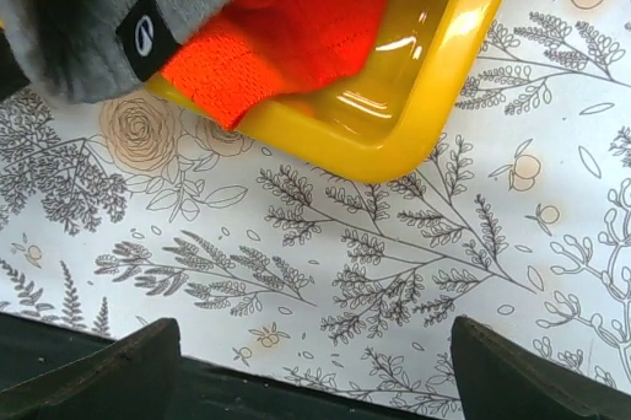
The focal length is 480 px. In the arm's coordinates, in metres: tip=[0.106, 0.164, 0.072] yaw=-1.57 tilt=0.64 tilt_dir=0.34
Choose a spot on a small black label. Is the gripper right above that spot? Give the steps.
Small black label: at (147, 39)
Going straight down, the gripper lands at: (352, 274)
Offset right in the picture ≈ -0.044 m
Offset up in the picture ≈ 0.082 m
Picture right, in the arm's axes = (cos(yaw), sin(yaw)) = (cos(-1.57), sin(-1.57)) = (0.001, -1.000)
Picture up, in the arm's axes = (-sin(yaw), cos(yaw)) = (1.000, 0.001)
Move = offset right * picture right + offset up * picture up = -0.044 * (0.001, -1.000) + 0.082 * (1.000, 0.001) = (0.082, 0.044) m
Goal = tip + move = (0.106, 0.164) + (0.082, 0.044) = (0.188, 0.208) m
Length of the move = sqrt(0.082^2 + 0.044^2) = 0.093 m
Lined up (within 0.02 m)? 0.093 >= 0.02, so no
